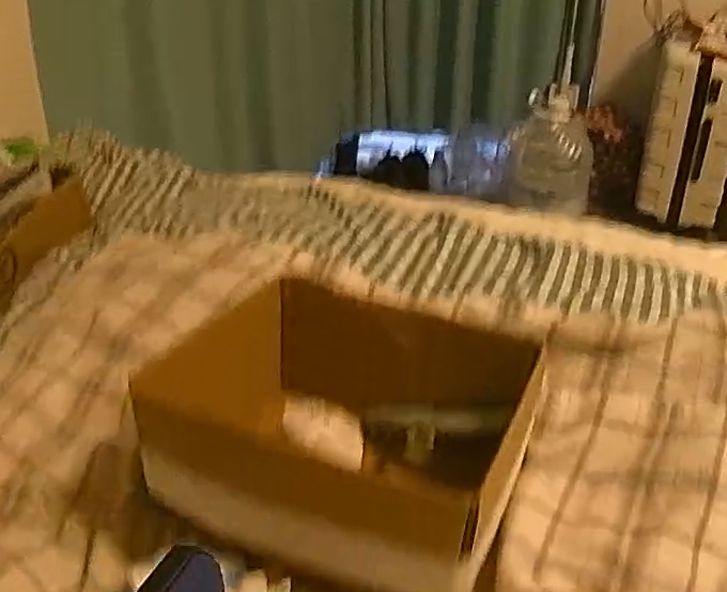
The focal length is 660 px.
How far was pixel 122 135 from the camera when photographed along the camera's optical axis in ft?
4.405

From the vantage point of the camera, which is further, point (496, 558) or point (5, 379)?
point (5, 379)

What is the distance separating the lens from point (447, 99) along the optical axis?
252.8 centimetres

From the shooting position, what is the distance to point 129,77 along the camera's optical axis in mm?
1320

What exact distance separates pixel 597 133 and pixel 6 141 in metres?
1.786

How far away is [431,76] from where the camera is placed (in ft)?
8.208

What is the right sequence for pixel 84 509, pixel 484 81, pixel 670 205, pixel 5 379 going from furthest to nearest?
pixel 484 81, pixel 670 205, pixel 5 379, pixel 84 509

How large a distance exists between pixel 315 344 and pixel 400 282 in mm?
155

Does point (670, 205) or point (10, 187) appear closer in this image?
point (10, 187)

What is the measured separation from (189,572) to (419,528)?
24.3 cm

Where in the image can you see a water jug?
(551, 162)

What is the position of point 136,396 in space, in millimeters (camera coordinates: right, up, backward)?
(-136, -56, -373)

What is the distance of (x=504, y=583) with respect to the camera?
0.368 m

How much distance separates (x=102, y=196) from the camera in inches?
34.86

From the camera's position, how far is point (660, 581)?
36.3 centimetres

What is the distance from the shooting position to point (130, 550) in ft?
1.400

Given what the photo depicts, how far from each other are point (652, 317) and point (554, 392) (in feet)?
0.437

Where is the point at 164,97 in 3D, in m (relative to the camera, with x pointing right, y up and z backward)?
(-0.480, 0.464, -1.461)
